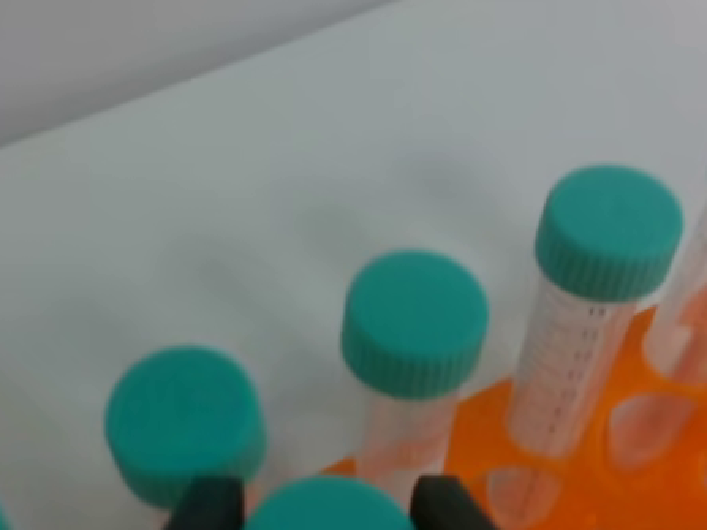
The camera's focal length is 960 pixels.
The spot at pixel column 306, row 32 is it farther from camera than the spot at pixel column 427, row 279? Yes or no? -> Yes.
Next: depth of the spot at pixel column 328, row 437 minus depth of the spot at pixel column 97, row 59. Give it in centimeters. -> -8.6
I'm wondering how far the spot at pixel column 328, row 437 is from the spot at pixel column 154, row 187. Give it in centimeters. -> 11.5
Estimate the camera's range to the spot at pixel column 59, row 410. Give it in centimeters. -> 27.0
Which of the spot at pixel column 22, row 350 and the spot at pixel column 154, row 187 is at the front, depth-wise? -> spot at pixel column 22, row 350
